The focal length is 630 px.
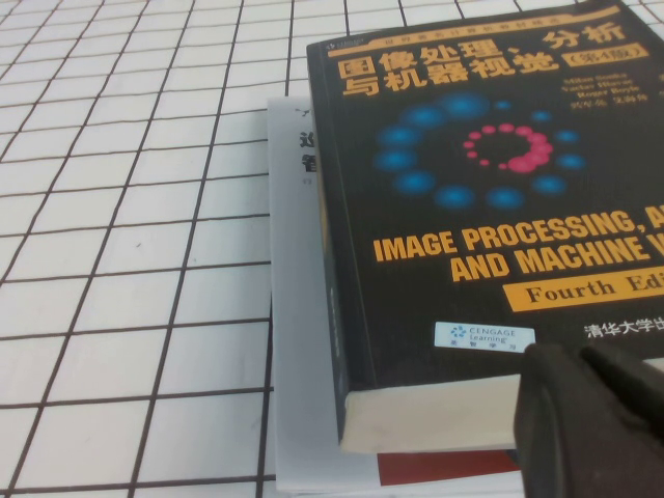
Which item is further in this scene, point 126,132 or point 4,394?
point 126,132

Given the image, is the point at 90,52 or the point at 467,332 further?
the point at 90,52

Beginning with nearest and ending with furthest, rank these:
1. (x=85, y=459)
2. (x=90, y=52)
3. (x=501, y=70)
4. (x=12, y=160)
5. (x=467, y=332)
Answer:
(x=467, y=332) < (x=85, y=459) < (x=501, y=70) < (x=12, y=160) < (x=90, y=52)

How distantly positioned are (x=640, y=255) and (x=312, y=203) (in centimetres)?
17.5

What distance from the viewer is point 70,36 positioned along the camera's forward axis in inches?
23.42

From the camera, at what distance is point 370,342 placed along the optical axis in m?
0.200

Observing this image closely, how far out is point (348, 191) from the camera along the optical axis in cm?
26.1

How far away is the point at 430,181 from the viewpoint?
26.1cm

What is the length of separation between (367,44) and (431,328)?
0.713 feet

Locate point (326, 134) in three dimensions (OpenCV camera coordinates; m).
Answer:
(-0.004, -0.057, 0.296)

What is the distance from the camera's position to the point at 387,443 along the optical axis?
0.665 ft

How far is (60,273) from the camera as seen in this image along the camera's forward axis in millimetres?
348

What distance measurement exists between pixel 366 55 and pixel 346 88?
0.125 ft

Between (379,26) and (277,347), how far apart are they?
0.354 metres

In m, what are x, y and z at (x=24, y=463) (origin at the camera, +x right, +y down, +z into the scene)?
(-0.128, 0.086, 0.262)

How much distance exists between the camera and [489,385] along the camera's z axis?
0.610 ft

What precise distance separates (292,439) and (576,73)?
222mm

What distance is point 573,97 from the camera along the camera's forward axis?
299mm

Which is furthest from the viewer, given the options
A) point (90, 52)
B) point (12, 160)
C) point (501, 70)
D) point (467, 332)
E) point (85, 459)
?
point (90, 52)

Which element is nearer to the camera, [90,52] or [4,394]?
[4,394]

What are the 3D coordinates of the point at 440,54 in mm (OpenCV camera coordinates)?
(57, -109, 345)

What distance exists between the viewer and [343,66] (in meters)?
0.347

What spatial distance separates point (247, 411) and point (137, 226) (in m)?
0.155
